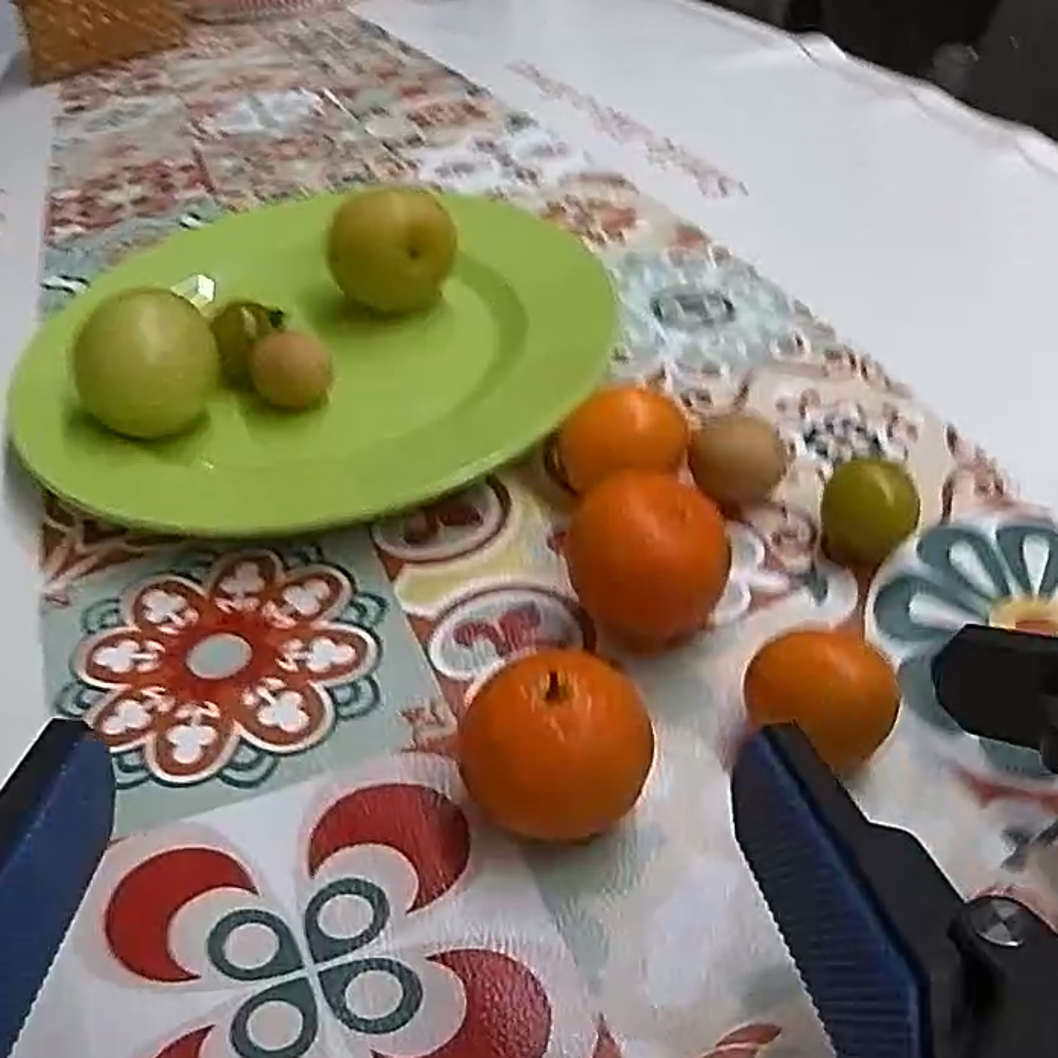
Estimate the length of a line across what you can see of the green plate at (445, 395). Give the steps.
Actual span: about 21.2 cm
Opposite edges: (8, 429), (613, 299)
Apparent span = sqrt((613 - 8)^2 + (429 - 299)^2) = 619 px
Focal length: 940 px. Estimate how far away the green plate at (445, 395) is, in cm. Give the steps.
Distance = focal length * actual span / apparent span = 940 * 21.2 / 619 = 32.2 cm
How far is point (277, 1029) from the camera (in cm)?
16.1
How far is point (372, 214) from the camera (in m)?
0.325
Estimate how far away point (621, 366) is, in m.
0.318
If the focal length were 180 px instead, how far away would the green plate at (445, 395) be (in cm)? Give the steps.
Distance = focal length * actual span / apparent span = 180 * 21.2 / 619 = 6.2 cm
